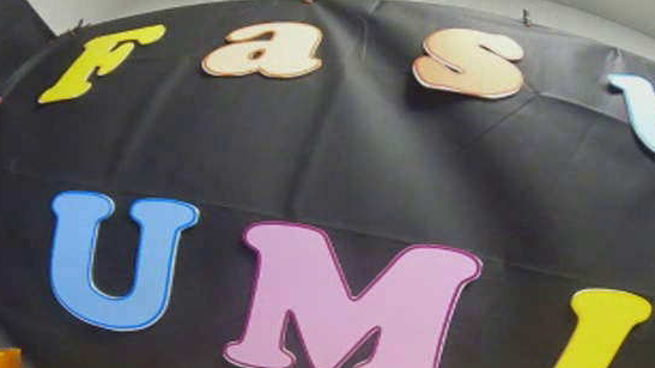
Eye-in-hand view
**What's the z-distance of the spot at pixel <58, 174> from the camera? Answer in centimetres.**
59.4

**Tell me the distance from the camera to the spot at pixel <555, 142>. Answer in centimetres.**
51.8

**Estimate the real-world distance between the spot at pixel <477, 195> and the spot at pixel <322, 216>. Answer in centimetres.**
24.0

